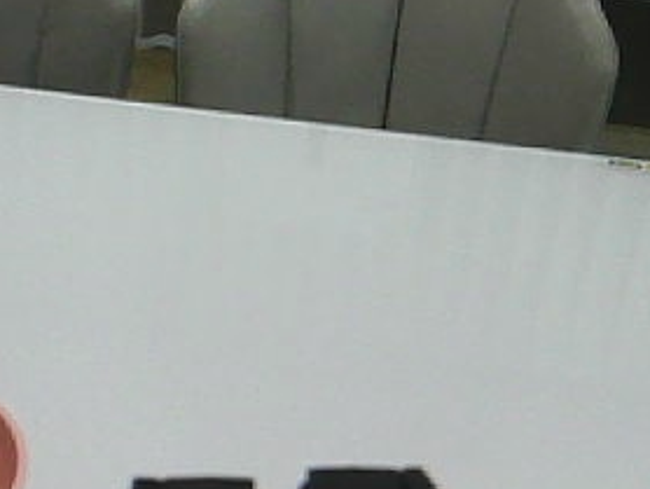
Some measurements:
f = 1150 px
Question: Say which is more distant from the camera: the point at (559, 452) or the point at (496, 141). Tell me briefly.
Answer: The point at (496, 141).

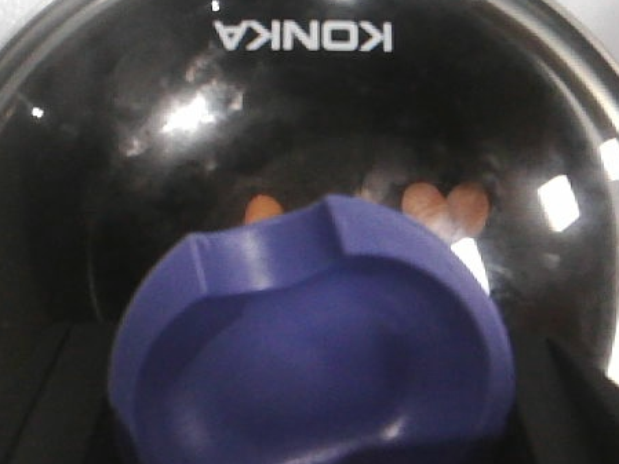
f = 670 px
Question: Say which is more distant from the camera: the point at (133, 431) or the point at (575, 79). Tell me briefly.
Answer: The point at (575, 79).

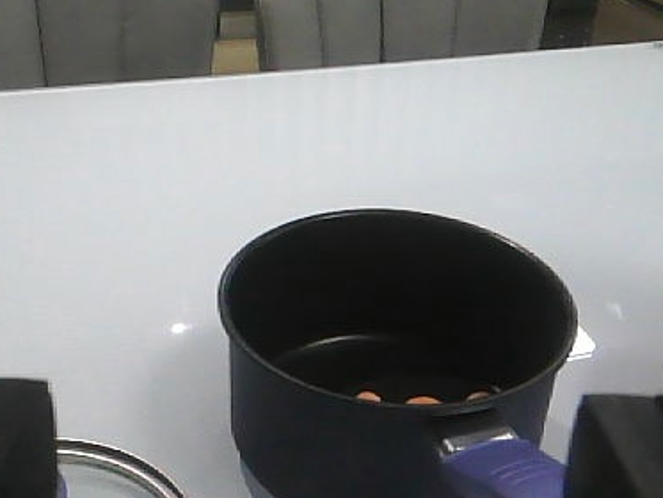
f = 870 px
Question: Say which is more distant from the camera: the point at (649, 240) or the point at (68, 82). Tell me briefly.
Answer: The point at (68, 82).

